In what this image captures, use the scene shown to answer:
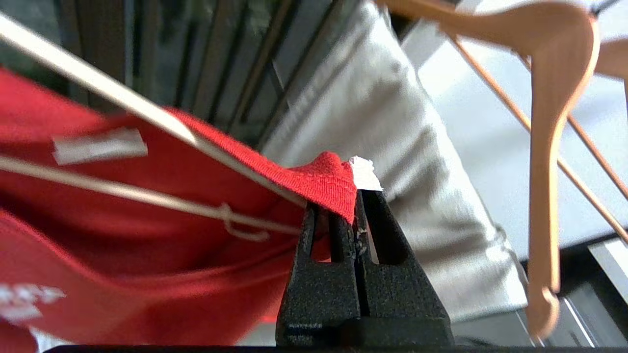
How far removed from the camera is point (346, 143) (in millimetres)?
455

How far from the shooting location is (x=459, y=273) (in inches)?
13.08
